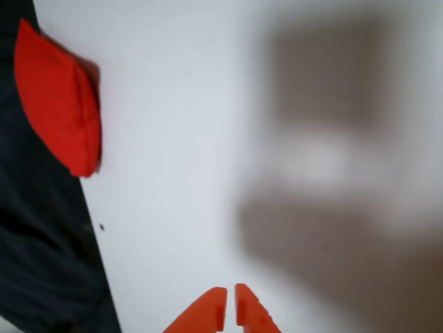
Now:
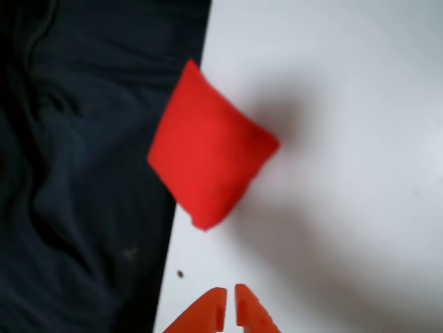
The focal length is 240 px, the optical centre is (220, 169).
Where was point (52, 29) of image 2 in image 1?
out of view
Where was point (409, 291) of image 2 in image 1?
[268, 200]
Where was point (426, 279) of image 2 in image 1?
[277, 180]
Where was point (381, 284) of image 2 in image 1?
[242, 199]
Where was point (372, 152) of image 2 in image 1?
[179, 45]
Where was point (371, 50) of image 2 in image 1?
out of view
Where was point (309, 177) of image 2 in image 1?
[147, 100]
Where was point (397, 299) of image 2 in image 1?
[261, 212]
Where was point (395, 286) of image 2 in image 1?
[254, 198]
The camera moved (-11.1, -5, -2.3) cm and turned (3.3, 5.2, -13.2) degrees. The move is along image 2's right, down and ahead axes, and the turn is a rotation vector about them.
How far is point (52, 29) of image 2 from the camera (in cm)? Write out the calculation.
Same point in image 1: out of view, so can't triangulate
Estimated depth ~ 29.7 cm
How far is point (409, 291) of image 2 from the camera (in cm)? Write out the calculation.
Same point in image 1: (268, 200)
Lens distortion: small
With the camera's turn undone = (268, 200) rotated by (-3.3, -5.2, 13.2) degrees = (236, 221)
Disparity in x = 236 - 409 = -173 px
Pixels from centre = 236 - 220 = 16 px
Depth = (focal length * move right - pixels from centre * move ahead) / disparity = (240 * (-11.1) - 16 * (-2.3)) / (-173) = (-2664 - (-36.8)) / (-173) = -2627.2 / (-173) = 15.2 cm
